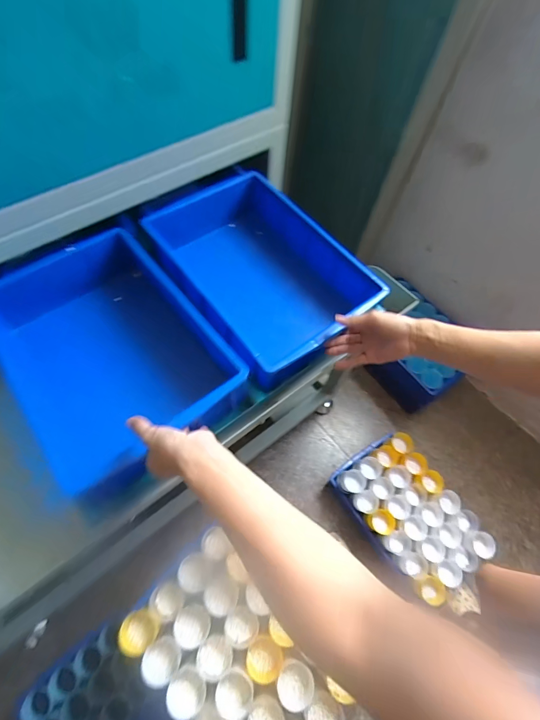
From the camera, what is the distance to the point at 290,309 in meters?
0.726

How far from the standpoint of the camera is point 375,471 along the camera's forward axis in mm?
1020

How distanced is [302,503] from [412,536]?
1.067 feet

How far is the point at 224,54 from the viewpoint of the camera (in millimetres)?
558

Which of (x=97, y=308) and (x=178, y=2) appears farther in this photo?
(x=97, y=308)

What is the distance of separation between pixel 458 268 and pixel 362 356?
0.781 metres

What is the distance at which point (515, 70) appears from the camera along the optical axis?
76.3cm

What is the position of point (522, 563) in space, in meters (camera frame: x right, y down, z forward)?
(0.736, 0.592, 1.028)

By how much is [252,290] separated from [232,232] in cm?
15.8

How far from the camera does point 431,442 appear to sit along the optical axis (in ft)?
3.969

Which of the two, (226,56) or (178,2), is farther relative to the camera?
(226,56)

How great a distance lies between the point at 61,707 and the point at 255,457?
0.712m

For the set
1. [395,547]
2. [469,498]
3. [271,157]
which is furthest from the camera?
[469,498]

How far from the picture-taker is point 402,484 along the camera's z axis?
1005 millimetres

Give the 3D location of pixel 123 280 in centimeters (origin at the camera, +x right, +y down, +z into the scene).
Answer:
(-29.0, -15.8, 70.1)

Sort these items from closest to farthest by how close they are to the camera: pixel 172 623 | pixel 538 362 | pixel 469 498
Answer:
pixel 538 362
pixel 172 623
pixel 469 498

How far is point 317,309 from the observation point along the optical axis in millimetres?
733

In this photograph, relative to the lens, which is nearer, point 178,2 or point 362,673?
point 362,673

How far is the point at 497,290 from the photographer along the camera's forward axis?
3.658 ft

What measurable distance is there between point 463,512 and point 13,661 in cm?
123.9

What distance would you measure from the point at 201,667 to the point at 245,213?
0.875 m

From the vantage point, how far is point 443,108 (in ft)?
2.648

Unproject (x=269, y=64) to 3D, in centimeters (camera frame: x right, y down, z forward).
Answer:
(0.0, -48.3, 57.7)
